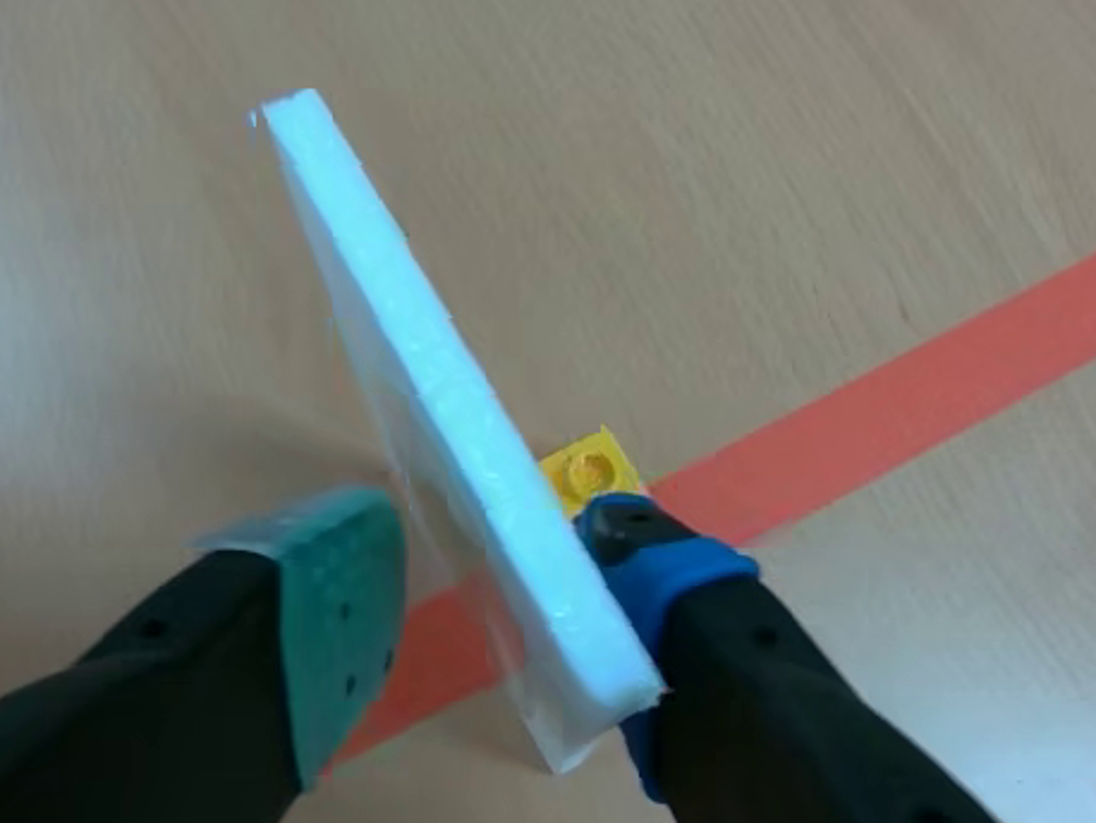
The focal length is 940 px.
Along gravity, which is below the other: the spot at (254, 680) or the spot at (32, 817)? The spot at (254, 680)
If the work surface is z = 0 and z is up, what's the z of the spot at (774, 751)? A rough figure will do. Approximately 4 inches
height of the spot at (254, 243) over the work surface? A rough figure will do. Approximately 0 inches
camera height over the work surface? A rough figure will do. Approximately 7 inches
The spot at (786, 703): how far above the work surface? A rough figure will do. Approximately 4 inches
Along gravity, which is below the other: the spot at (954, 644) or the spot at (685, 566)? The spot at (954, 644)
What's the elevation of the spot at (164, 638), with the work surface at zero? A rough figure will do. Approximately 4 inches
